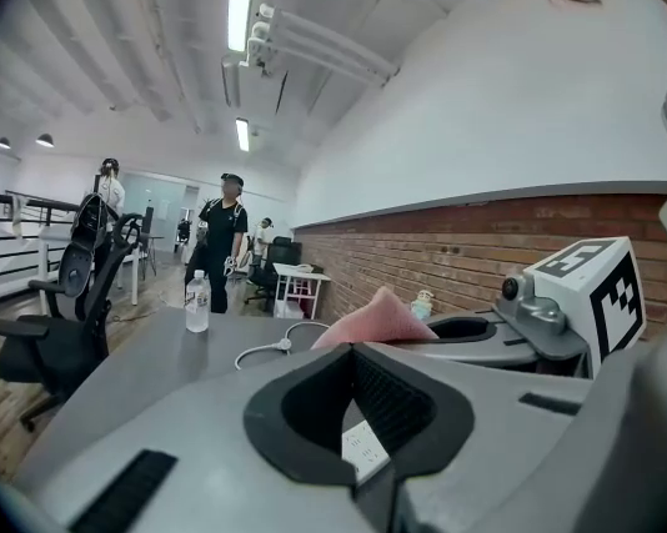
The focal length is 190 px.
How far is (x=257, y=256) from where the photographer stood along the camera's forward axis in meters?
3.66

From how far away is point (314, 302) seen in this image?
230.8 centimetres

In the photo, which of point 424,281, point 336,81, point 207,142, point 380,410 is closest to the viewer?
point 380,410

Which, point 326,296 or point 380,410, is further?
point 326,296

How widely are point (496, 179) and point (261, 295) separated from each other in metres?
3.44

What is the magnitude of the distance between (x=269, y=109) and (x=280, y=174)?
2.41 meters

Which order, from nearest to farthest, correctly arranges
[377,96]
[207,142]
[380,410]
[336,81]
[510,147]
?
[380,410], [510,147], [377,96], [336,81], [207,142]

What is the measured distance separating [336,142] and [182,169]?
165.76 inches

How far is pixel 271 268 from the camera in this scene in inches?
130.01

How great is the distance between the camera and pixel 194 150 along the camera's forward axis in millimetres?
3773

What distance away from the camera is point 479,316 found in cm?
13.2

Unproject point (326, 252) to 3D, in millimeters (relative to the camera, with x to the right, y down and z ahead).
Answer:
(-93, -182, 2502)

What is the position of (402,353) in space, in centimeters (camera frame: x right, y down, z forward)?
(3.7, 4.8, 9.4)

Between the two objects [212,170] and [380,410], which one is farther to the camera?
[212,170]

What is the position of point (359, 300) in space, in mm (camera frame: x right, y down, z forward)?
(220, 296, 1624)

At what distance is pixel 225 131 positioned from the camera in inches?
141.46

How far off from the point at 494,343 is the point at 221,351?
24.82 inches

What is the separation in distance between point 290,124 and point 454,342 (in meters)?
3.94

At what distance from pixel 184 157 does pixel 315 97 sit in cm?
393.3

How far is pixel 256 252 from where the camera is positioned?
374.4 centimetres

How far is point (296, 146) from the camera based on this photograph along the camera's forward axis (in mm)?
3636

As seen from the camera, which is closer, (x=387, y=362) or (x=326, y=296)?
(x=387, y=362)

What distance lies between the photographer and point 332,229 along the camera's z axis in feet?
7.87
